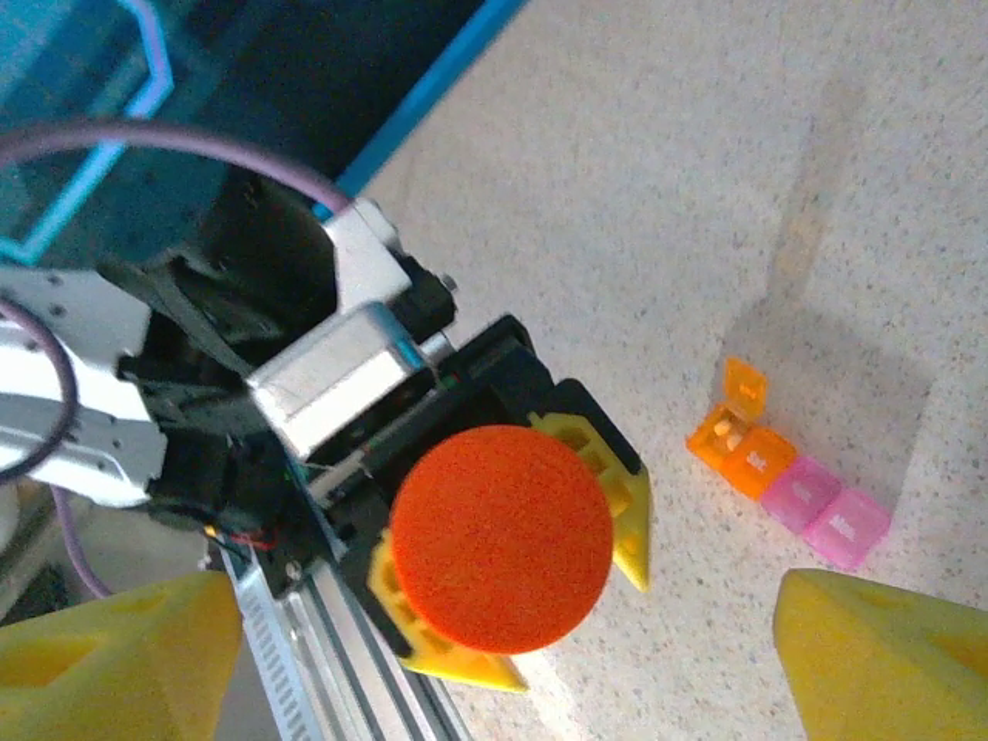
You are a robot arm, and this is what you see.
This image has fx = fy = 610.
<question>left/right distance from the fingertips to the containers located at [788, 471]
Answer in mm. No need to be exact. Say it as you would aloud.</question>
<answer>Right by one hundred sixty-five millimetres.</answer>
<question>Range to the containers located at [788, 471]? Answer in mm. No need to be exact. Say it as you would aloud.</question>
<answer>Three hundred forty-five millimetres.</answer>
